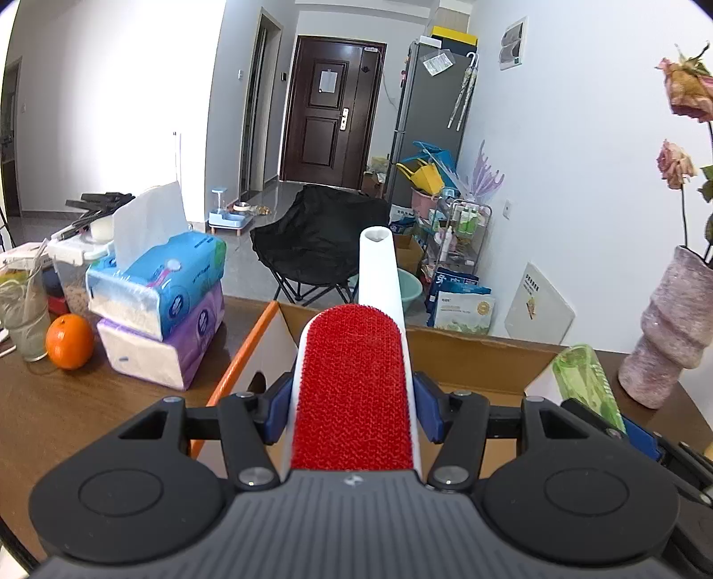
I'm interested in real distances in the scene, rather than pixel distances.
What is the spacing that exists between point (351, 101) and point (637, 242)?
4033 millimetres

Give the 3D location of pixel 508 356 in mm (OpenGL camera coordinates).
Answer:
(169, -65, -336)

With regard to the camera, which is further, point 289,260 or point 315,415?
point 289,260

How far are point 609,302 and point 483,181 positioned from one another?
136.5cm

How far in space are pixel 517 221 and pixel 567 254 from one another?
470mm

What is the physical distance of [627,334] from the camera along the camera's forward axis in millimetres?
680

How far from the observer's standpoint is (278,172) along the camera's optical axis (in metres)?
4.295

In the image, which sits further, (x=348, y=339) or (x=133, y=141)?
(x=133, y=141)

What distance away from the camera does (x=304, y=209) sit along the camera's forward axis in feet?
5.155

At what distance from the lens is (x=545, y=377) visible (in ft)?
1.096

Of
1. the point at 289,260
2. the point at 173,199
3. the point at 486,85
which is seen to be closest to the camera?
the point at 173,199

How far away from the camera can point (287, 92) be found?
146.71 inches

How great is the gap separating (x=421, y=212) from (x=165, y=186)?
235.2 centimetres

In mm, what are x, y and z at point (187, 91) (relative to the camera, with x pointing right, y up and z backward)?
(-1248, 1537, -1902)

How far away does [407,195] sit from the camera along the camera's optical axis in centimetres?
270.3

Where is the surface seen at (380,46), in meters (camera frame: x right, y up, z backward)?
(0.330, 3.210, -3.373)

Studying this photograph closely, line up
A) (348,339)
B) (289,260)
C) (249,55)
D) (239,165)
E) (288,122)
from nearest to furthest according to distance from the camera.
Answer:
(348,339) → (289,260) → (249,55) → (239,165) → (288,122)

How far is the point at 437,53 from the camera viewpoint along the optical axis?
210.9cm

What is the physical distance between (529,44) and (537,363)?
1874 millimetres

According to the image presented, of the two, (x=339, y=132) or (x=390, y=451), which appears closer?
(x=390, y=451)

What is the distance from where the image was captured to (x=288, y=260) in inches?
55.66

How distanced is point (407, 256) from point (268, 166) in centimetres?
261.9

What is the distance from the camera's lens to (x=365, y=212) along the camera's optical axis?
150.5 centimetres
